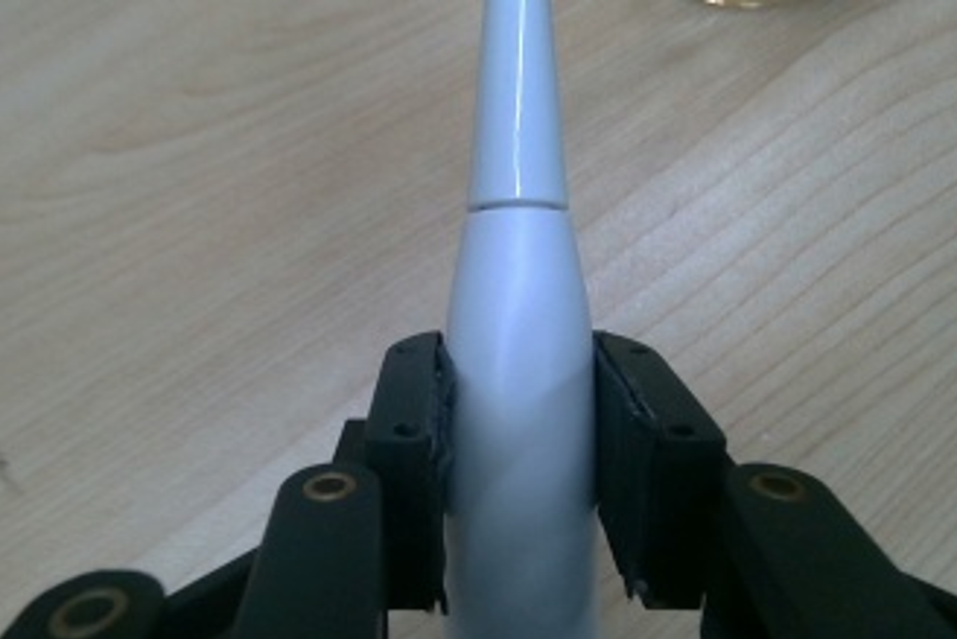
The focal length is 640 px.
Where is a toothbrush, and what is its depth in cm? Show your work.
Location: (514, 363)
Edges: (446, 351), (589, 349)
Size in pixels = √((589 − 446)² + (351 − 349)²) = 143 px
Actual size ≈ 2.1 cm
Distance from the camera = focal length × actual size ÷ size in pixels = 640 × 2.1 ÷ 143 = 9.4 cm
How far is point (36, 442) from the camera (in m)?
0.16
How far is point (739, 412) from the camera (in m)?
0.15
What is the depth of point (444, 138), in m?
0.17
